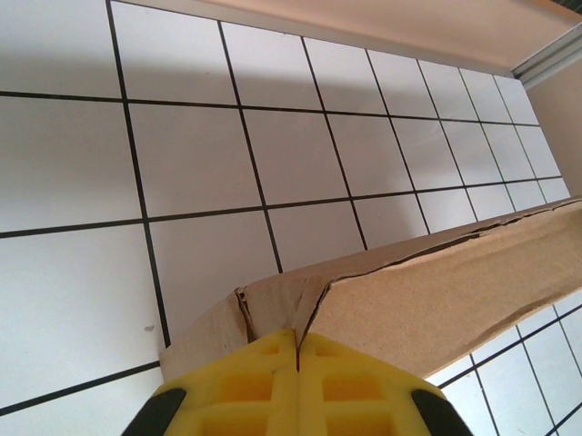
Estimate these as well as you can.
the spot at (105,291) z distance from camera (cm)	23.7
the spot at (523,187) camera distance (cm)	54.7
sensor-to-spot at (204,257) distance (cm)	27.6
